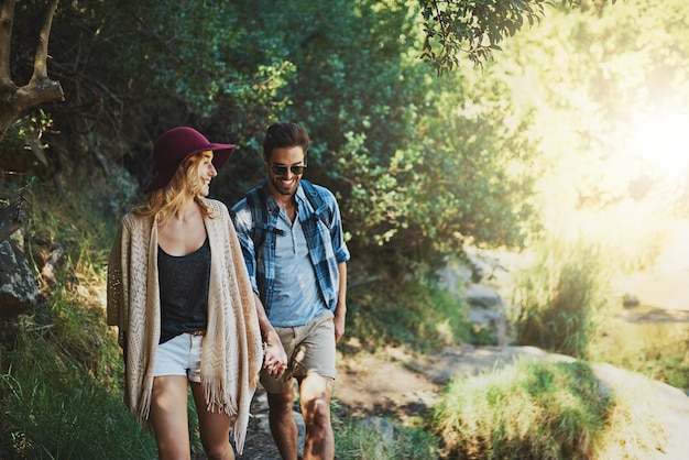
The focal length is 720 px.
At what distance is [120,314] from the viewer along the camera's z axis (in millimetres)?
2887

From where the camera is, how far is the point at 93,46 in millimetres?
6379

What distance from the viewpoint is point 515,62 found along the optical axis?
13.8 metres

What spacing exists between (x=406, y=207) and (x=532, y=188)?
174cm

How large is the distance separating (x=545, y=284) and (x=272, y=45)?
444cm

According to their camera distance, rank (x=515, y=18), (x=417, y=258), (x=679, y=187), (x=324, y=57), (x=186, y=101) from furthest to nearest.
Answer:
1. (x=679, y=187)
2. (x=417, y=258)
3. (x=324, y=57)
4. (x=186, y=101)
5. (x=515, y=18)

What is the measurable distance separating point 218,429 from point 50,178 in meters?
4.07

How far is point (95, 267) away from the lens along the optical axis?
18.5 ft

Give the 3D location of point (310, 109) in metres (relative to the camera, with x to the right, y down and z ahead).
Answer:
(-0.33, -1.20, 7.18)

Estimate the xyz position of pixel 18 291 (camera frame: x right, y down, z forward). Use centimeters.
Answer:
(-166, 31, 366)

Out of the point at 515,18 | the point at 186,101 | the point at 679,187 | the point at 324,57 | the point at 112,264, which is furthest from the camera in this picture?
the point at 679,187

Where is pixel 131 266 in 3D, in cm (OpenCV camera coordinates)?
(-83, 14, 280)

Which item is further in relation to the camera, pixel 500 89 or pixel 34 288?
pixel 500 89

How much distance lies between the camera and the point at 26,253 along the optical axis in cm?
500

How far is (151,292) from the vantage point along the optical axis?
9.04 ft

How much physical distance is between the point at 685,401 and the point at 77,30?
624 centimetres

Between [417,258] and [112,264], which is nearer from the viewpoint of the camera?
[112,264]

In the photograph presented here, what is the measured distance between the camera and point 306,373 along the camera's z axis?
349cm

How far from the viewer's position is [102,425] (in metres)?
3.83

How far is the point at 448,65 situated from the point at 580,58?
13.4 m

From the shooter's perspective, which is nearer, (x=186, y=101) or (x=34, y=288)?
(x=34, y=288)

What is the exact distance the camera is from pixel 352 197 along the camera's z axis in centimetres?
754

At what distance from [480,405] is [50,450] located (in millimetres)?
3485
